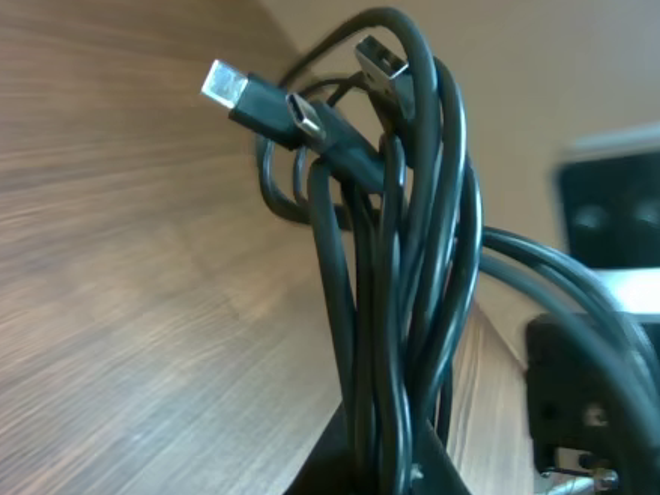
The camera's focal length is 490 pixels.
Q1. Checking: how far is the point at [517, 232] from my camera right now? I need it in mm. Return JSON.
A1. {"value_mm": 752}

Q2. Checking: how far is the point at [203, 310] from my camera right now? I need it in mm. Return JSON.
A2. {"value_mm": 358}

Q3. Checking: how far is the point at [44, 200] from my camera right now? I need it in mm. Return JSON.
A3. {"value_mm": 313}

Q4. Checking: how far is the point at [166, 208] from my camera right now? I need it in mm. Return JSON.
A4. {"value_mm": 386}

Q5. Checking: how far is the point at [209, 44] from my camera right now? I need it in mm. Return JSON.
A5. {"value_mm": 576}

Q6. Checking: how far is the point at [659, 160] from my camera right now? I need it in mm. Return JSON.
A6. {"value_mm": 138}

